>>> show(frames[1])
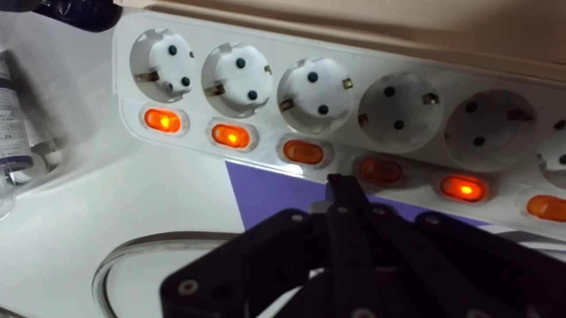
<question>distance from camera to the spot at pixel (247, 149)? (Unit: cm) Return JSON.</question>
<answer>{"result_cm": 18.4}</answer>
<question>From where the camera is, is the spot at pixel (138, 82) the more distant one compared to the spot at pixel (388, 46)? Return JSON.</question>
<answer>{"result": true}</answer>
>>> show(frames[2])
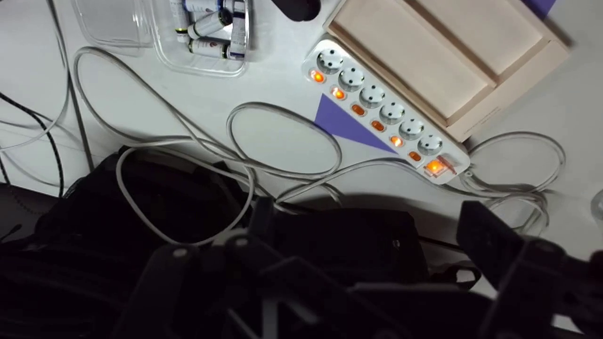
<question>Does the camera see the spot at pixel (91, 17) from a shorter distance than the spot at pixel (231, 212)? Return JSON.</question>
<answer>{"result": true}</answer>
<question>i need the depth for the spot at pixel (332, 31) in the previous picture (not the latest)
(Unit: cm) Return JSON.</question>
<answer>{"result_cm": 16.5}</answer>
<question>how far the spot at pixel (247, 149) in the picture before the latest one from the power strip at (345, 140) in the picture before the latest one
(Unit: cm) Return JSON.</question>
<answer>{"result_cm": 5.5}</answer>
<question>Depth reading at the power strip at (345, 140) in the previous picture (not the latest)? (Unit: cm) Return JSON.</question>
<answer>{"result_cm": 16.9}</answer>
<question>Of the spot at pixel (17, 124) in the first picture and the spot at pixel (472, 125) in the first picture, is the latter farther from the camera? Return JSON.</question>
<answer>{"result": false}</answer>
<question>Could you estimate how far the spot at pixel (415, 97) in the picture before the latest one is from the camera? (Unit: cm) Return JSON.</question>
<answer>{"result_cm": 16.9}</answer>
